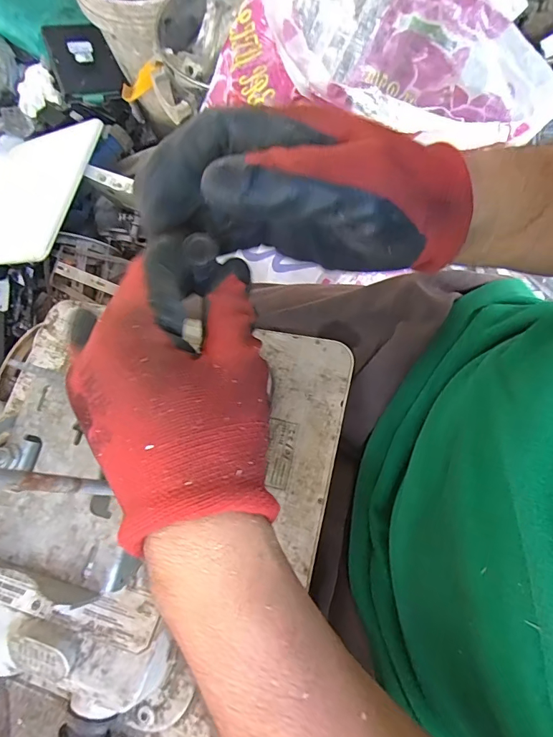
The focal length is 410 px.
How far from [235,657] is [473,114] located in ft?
1.986

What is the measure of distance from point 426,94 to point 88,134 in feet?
1.958

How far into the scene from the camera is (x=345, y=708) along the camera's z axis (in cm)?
15.4

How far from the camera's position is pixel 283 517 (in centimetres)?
30.5

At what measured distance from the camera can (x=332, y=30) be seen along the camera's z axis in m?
0.450

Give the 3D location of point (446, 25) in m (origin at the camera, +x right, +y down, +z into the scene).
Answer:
(0.189, -0.381, 0.454)

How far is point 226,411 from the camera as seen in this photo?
0.162 metres

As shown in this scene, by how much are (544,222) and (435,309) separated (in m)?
0.128

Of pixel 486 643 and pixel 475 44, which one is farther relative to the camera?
pixel 475 44

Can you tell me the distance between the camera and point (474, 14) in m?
0.441

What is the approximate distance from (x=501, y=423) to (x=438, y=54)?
1.530 ft

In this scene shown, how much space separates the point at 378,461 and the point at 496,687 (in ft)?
0.540

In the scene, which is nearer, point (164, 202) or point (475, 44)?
point (164, 202)

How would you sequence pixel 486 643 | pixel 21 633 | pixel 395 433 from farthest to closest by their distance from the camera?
pixel 395 433 → pixel 21 633 → pixel 486 643

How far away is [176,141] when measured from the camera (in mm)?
187

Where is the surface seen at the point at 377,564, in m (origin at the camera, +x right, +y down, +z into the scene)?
(0.077, 0.151, 0.314)

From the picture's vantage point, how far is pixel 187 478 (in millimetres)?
152

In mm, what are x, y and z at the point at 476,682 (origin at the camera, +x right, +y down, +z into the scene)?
(99, 156, 203)

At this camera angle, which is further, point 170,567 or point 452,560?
point 452,560

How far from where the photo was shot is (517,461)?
0.676 ft

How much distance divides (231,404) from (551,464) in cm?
15.5

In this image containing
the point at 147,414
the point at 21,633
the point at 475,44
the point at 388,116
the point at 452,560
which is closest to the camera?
the point at 147,414

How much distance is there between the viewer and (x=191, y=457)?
6.02 inches
